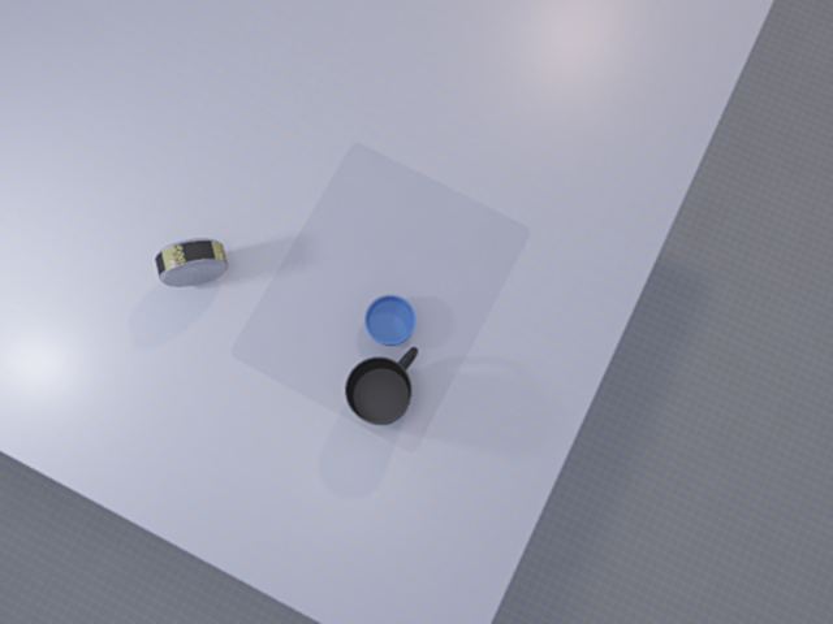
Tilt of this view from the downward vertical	12 degrees
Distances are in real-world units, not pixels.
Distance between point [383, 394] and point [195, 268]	11 inches
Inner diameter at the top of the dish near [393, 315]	2 inches
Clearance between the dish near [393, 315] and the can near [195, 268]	7 inches
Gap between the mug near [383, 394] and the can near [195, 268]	8 inches
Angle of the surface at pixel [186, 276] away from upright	0 degrees
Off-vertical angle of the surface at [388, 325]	90 degrees
